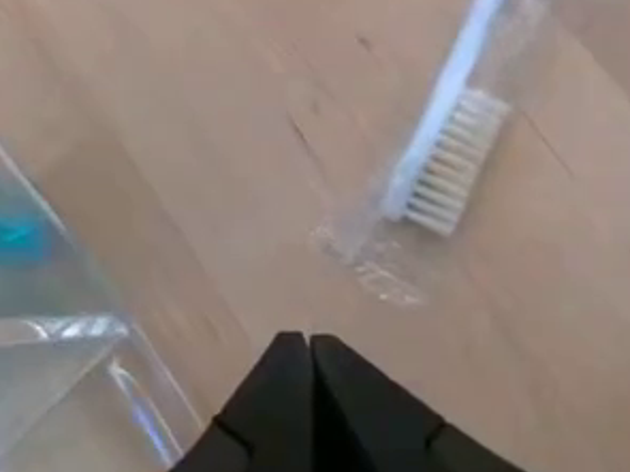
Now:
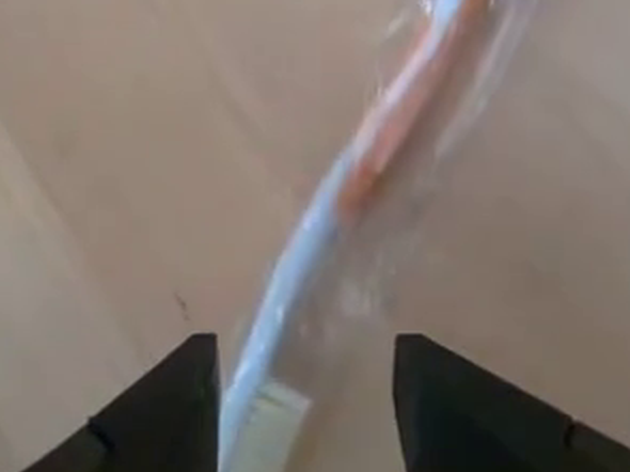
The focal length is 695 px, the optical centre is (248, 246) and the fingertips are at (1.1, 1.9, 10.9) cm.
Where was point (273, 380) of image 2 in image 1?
[471, 88]
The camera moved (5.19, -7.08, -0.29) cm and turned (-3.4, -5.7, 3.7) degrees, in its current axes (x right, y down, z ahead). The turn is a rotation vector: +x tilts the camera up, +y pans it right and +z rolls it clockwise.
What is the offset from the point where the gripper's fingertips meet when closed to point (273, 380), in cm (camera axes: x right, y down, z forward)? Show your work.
In image 1: (471, 88)
Lens distortion: small
With the camera's turn undone = (471, 88) rotated by (3.4, 5.7, -3.7) degrees = (542, 20)
Disparity in y = 20 - 380 = -360 px
Pixels from centre = 20 - 246 = -226 px
Depth = (focal length × move down - pixels from centre × move ahead) / disparity = (695 × (-7.08) - (-226) × (-0.29)) / (-360) = (-4920.6 - 65.54) / (-360) = -4986.14 / (-360) = 13.9 cm
Right of the camera = (x - centre x) × depth / focal length = (273 - 248) × 13.9 / 695 = 0.5 cm
Down from the camera = (y - centre y) × depth / focal length = (380 - 246) × 13.9 / 695 = 2.7 cm
Offset = (right, down, depth) - fingertips = (0.5, 2.7, 13.9) - (1.1, 1.9, 10.9) = (-0.6, 0.8, 3.0) cm
Between the fingers? no
